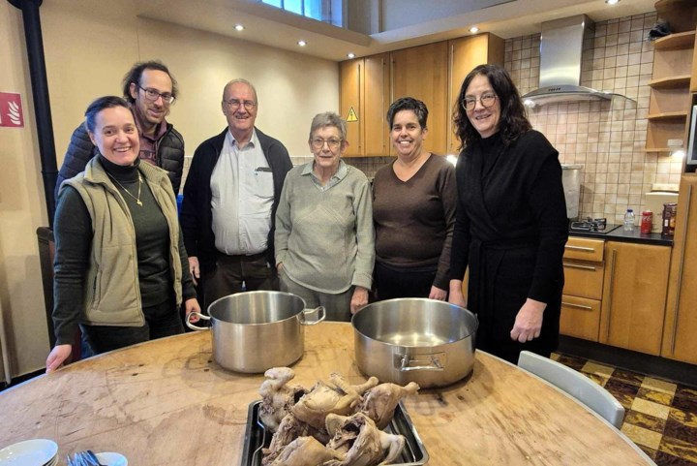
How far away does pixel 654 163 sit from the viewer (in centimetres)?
312

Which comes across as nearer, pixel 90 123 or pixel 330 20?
pixel 90 123

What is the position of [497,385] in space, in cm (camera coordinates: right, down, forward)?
(35, 36, 106)

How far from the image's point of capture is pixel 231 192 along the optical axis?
2.13 meters

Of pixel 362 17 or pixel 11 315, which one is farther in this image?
pixel 362 17

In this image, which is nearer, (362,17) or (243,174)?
(243,174)

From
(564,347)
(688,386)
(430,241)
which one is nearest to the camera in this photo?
(430,241)

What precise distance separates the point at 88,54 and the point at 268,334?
269cm

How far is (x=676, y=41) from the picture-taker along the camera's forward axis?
2.78 meters

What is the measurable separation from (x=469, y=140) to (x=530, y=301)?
61cm

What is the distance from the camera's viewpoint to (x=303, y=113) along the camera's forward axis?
14.0 feet

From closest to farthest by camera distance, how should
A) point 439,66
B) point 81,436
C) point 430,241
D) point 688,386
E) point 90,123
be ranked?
point 81,436 < point 90,123 < point 430,241 < point 688,386 < point 439,66

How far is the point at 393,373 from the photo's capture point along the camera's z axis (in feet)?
3.22

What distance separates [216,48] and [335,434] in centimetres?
348

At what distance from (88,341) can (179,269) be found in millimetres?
355

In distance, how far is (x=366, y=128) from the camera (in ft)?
14.4

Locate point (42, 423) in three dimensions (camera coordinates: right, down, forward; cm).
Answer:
(-64, 40, 92)

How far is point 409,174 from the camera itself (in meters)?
1.89

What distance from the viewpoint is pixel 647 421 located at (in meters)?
2.29

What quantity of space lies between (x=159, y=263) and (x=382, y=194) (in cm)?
93

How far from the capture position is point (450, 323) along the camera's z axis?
4.02ft

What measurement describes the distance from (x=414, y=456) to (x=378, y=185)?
1.39 meters

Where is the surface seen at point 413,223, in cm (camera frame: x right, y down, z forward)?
(27, -4, 183)
